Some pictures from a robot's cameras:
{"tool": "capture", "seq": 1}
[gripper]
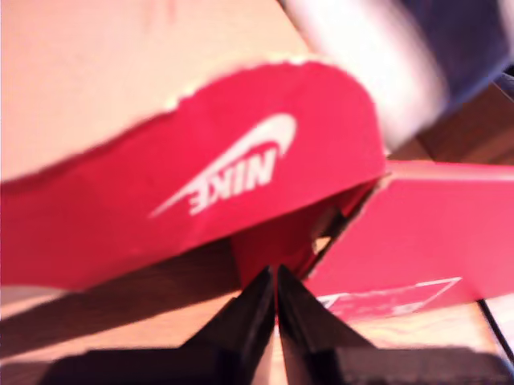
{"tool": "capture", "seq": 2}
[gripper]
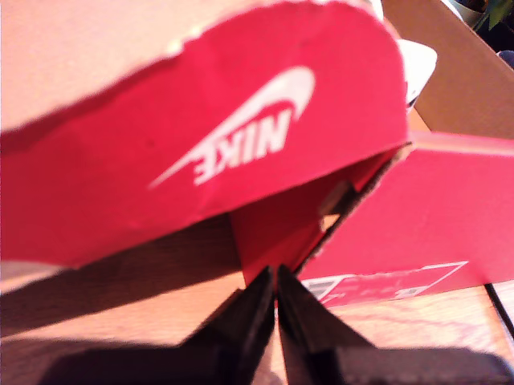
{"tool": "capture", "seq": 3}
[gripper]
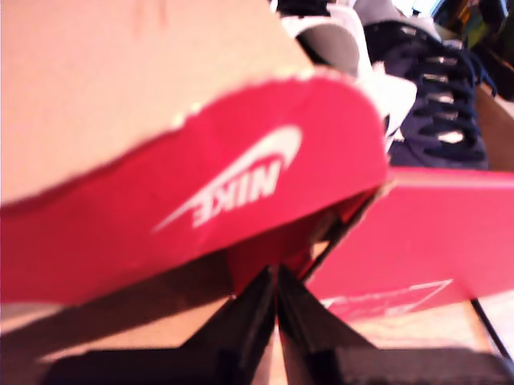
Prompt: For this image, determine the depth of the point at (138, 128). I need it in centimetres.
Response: 10.9 centimeters.

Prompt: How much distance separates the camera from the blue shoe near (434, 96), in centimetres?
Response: 24.4 centimeters.

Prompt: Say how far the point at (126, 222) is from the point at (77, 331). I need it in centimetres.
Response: 11.1 centimeters.

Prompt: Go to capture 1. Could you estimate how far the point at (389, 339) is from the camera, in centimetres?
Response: 19.1 centimeters.

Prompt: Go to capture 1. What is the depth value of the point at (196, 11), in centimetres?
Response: 14.4 centimeters.

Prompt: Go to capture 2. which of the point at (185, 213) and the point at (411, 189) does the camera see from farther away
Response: The point at (411, 189).

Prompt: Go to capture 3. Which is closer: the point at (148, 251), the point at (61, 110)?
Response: The point at (148, 251).

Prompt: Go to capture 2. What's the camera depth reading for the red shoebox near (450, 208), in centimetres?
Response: 11.3 centimeters.

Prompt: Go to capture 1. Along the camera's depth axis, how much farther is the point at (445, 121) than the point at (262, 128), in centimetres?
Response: 24.6 centimeters.

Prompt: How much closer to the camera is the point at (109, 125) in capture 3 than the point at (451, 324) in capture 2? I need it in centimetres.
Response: 9.0 centimeters.

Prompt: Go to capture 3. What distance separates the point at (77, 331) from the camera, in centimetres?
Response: 14.6 centimeters.

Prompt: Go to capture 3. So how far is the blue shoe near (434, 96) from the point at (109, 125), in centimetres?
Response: 21.3 centimeters.

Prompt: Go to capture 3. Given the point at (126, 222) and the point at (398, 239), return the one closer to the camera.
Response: The point at (126, 222).

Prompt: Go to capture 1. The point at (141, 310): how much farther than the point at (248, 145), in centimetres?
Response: 9.7 centimeters.

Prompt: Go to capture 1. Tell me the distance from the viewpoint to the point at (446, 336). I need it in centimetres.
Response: 20.6 centimeters.

